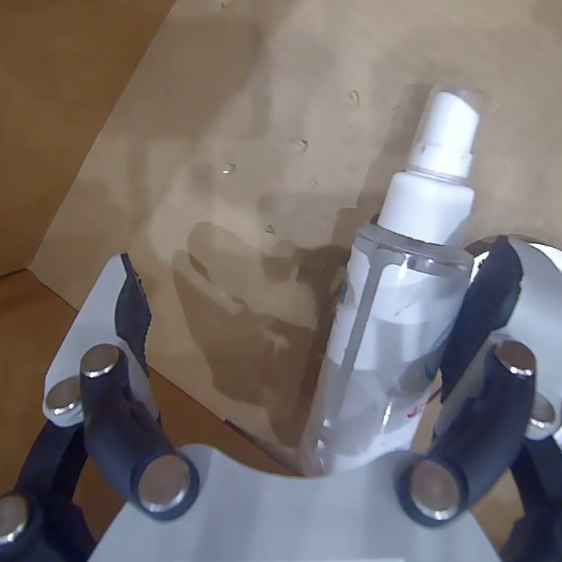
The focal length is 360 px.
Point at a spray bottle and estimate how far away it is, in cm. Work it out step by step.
Position in the image: (408, 267)
Endpoints: (346, 274), (460, 303)
Size in the image = sqrt((460 - 346)^2 + (303 - 274)^2) = 118 px
Physical size ≈ 3.5 cm
Depth = focal length * physical size / size in the image = 360 * 3.5 / 118 = 10.7 cm
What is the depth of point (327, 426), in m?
0.12
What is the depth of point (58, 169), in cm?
13.2
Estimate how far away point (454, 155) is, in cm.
10.2
